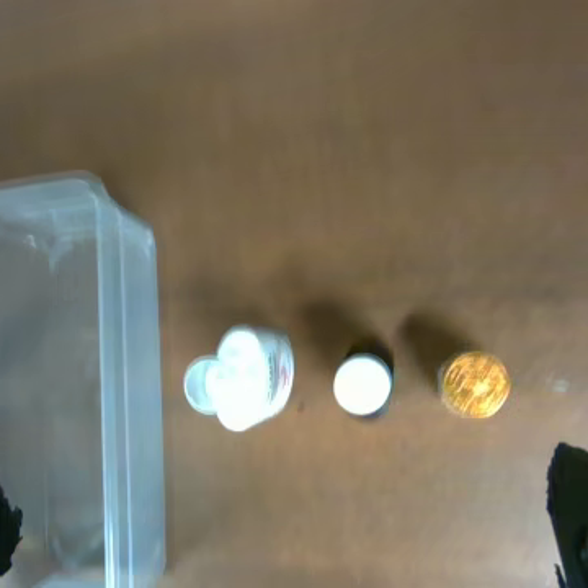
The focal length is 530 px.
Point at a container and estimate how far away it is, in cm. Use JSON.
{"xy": [53, 320], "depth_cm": 47.5}
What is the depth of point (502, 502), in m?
0.363
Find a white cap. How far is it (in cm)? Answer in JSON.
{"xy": [365, 374], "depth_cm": 28.8}
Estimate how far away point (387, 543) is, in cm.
38.1
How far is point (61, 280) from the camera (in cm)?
47.7
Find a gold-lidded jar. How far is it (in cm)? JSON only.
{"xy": [474, 376], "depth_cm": 32.9}
